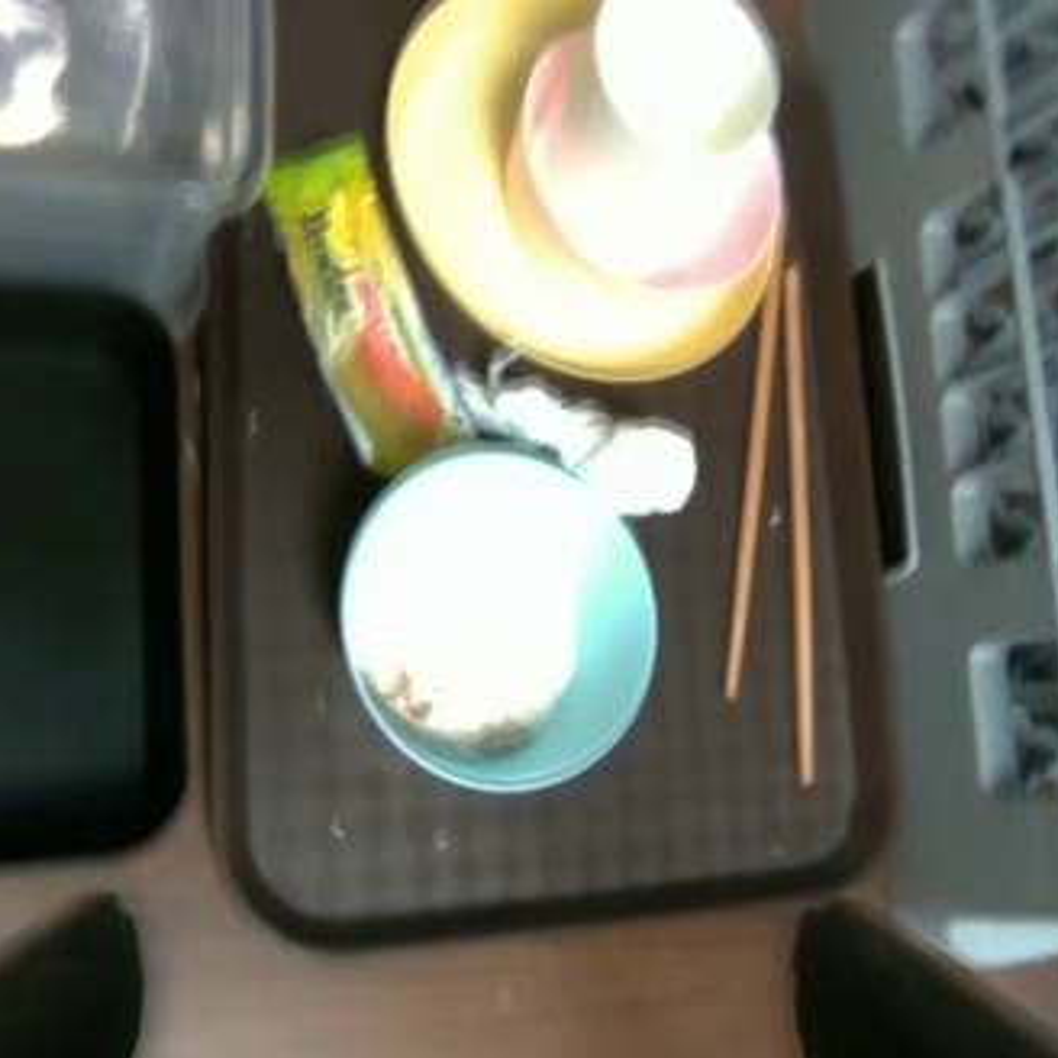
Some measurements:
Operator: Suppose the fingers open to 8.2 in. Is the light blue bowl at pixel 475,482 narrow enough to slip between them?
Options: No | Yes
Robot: Yes
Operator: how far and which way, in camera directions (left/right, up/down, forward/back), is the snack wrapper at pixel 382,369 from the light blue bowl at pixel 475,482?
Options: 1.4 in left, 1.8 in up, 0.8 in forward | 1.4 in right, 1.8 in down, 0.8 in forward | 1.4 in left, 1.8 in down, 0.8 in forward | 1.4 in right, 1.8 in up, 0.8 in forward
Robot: 1.4 in left, 1.8 in up, 0.8 in forward
